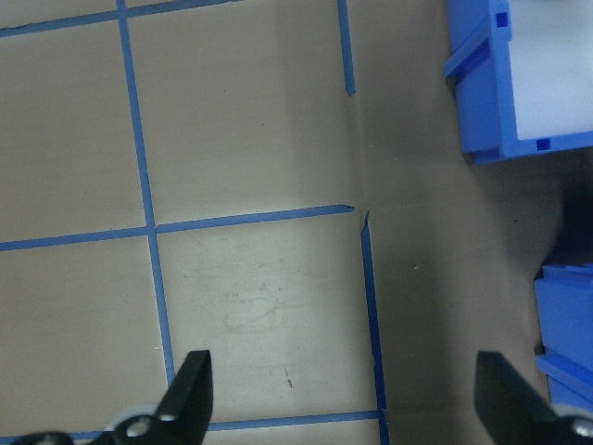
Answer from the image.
the camera and the surface at (63, 404) less than 29 centimeters apart? Yes or no? Answer: No
Give the depth of the surface at (47, 419) relative to the camera. Answer: About 50.9 centimeters
Tell me the distance from the viewpoint to the surface at (121, 121). Answer: About 48.1 centimeters
Which sits closer to the camera, the surface at (429, 317) or the surface at (569, 426), in this frame? Answer: The surface at (569, 426)
